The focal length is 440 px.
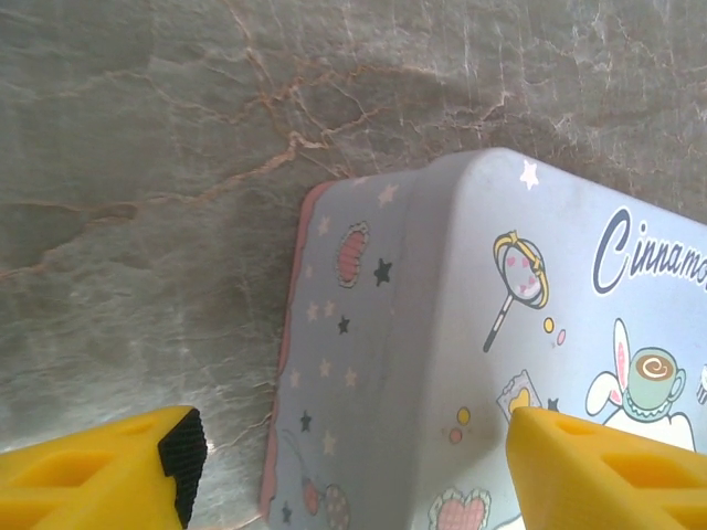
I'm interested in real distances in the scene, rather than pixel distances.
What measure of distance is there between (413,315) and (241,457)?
91mm

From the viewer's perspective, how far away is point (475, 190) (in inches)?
3.35

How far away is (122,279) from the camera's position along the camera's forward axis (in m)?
0.121

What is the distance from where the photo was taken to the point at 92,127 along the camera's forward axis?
114mm

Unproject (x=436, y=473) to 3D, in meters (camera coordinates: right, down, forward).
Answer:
(0.018, 0.042, 0.087)

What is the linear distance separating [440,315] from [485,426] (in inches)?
1.12

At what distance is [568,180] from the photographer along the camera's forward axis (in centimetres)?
9.9

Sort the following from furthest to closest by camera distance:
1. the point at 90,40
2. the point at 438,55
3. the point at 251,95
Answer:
the point at 438,55
the point at 251,95
the point at 90,40

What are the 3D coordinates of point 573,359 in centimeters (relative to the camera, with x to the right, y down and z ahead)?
(5.6, 2.3, 10.6)

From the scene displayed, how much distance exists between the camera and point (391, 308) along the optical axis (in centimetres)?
9.6

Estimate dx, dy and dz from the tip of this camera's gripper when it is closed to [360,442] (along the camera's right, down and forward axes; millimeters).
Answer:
(2, 6, 6)

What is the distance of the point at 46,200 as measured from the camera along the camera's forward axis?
0.110 meters

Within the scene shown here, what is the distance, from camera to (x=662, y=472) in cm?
6.8

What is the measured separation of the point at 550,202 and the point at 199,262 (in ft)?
0.321

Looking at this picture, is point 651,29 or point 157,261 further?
point 651,29

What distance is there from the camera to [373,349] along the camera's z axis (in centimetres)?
10.0

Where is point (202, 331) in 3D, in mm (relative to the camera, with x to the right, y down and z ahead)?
(-45, 20, 134)

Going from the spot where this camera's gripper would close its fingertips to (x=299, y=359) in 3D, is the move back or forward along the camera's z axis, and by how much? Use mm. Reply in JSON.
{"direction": "forward", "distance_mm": 40}

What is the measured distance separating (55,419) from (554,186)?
5.50 inches

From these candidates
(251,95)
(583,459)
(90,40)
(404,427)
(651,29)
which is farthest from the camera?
(651,29)

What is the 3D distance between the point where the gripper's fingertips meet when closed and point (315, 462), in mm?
32

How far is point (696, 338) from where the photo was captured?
0.462ft

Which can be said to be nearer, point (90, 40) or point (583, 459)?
point (583, 459)

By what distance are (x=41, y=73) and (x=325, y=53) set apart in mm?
83

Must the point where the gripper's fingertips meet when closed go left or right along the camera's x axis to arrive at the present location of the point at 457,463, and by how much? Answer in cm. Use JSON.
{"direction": "right", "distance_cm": 2.2}

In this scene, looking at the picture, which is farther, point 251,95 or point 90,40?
point 251,95

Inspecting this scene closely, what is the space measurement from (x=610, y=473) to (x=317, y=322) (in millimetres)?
80
